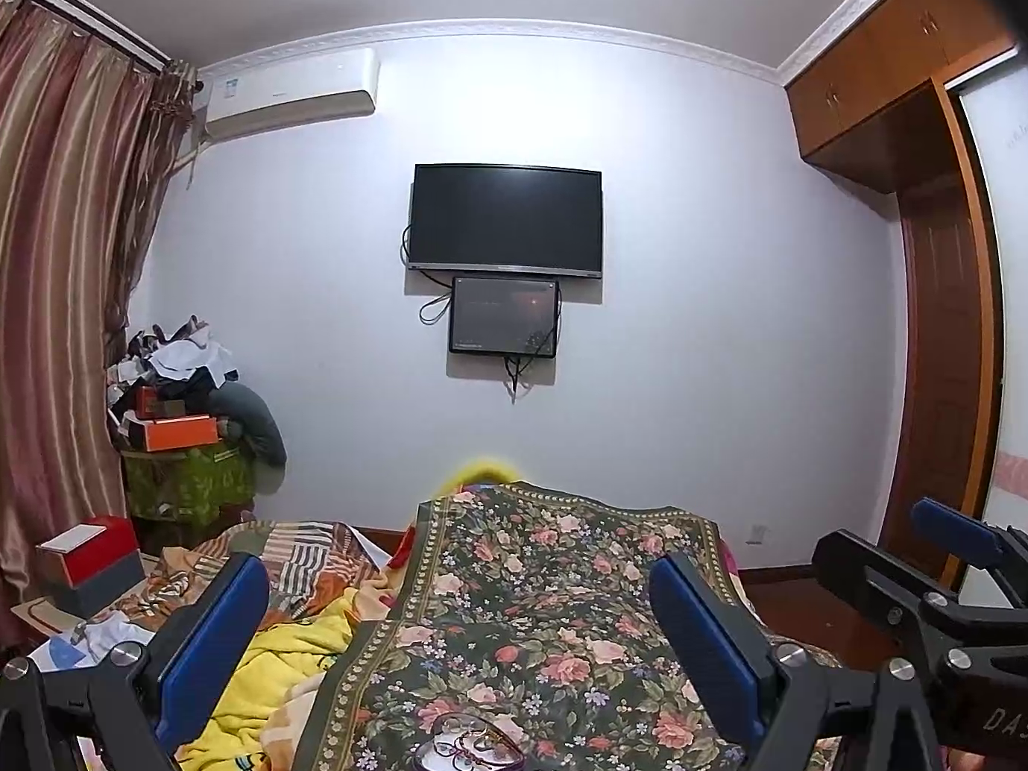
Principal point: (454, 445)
In the camera's frame, with x right, y down, z forward, what is the (x, y, z) position of the air conditioner in centimetres?
=> (-76.7, -146.6, 153.3)
Identify the smaller screen and give its position relative to the camera as x, y, z in centimetres, using the axes x right, y down, z forward.
=> (16.5, -40.8, 166.1)
Hey, could you tell me where the black television sits relative to the gripper camera? Give me x, y, z in centimetres, with the axes defined as x right, y down, z forward.
=> (18.1, -80.6, 161.2)
